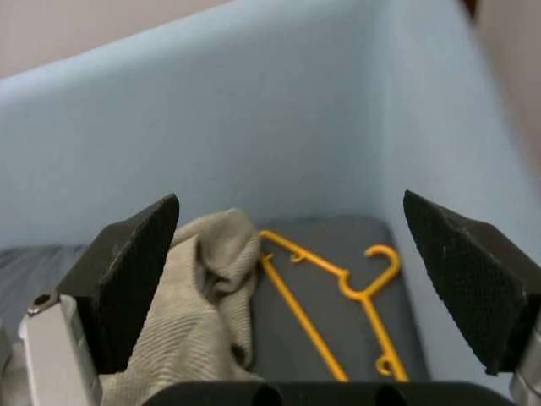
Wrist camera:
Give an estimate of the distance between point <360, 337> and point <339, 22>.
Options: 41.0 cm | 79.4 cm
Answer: 41.0 cm
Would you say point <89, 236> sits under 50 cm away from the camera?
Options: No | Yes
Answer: No
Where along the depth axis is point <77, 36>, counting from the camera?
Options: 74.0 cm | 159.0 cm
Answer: 74.0 cm
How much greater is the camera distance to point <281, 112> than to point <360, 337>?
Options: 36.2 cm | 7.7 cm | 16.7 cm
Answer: 16.7 cm
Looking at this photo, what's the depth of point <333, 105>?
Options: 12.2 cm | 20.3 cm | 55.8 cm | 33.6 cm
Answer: 55.8 cm
